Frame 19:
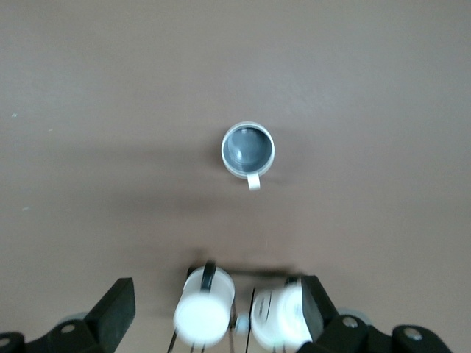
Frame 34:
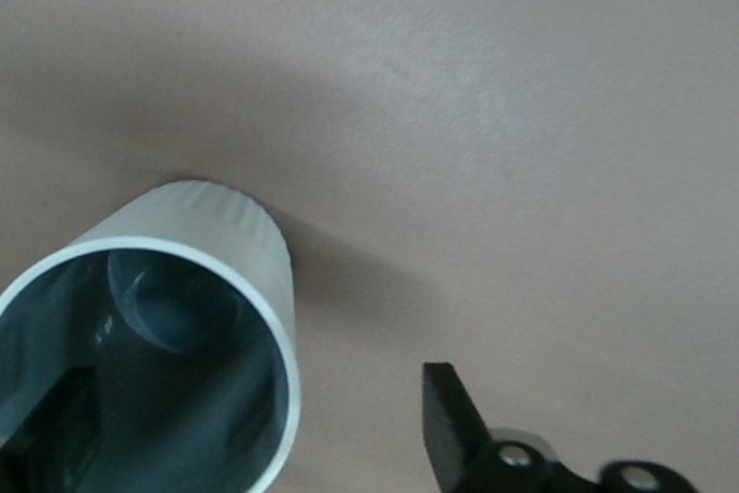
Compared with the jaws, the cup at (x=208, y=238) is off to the left.
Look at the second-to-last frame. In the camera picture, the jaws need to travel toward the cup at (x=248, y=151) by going up.
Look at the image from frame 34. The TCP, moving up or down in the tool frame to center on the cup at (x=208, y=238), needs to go 4.2 centimetres up.
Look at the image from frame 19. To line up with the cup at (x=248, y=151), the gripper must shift right.
